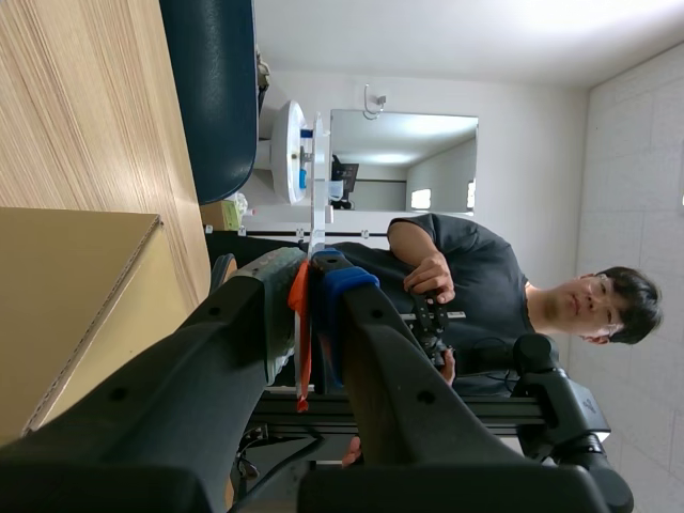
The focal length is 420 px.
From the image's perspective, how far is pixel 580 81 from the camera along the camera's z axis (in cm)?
240.5

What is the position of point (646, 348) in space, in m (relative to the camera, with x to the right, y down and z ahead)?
(1.478, 0.475, 2.052)

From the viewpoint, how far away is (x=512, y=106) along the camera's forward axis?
2.507 m

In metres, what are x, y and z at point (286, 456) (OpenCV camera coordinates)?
(-0.132, 0.434, 0.887)

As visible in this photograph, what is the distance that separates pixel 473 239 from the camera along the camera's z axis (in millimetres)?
1089

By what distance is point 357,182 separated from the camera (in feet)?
10.010

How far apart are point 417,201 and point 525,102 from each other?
37.45 inches

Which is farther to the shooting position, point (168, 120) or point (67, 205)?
point (168, 120)

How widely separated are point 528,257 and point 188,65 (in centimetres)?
250.4

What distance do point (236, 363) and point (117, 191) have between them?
30.5 cm

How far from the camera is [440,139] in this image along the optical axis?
2.742 metres

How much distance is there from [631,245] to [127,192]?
8.029 ft

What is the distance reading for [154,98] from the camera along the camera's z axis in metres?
0.397

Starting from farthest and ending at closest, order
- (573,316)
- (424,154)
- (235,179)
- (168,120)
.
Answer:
(424,154)
(573,316)
(235,179)
(168,120)

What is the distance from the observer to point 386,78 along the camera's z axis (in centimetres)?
250.4

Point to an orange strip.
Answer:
(301, 321)

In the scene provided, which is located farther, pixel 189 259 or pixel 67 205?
pixel 189 259

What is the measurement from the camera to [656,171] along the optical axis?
6.566 ft
